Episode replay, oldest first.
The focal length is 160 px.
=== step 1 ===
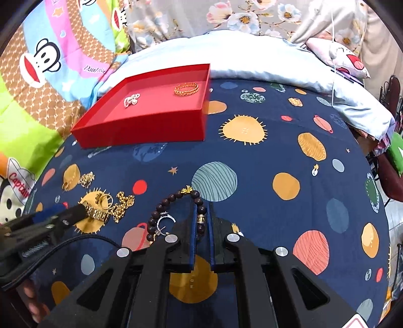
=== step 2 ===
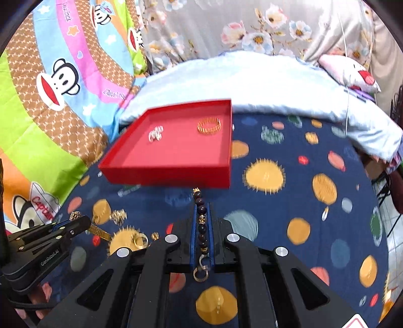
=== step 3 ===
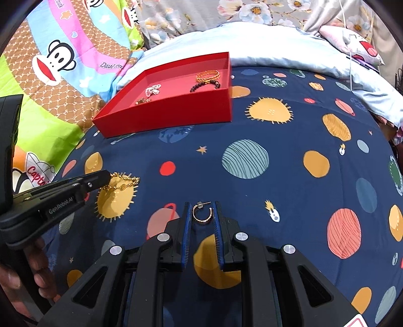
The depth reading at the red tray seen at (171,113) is 7.7 inches.
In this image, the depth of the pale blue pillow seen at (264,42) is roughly 15.8 inches.
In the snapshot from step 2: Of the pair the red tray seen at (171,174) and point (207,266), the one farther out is the red tray seen at (171,174).
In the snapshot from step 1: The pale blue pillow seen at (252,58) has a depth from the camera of 15.8 inches.
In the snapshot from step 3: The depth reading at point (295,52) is 11.9 inches.
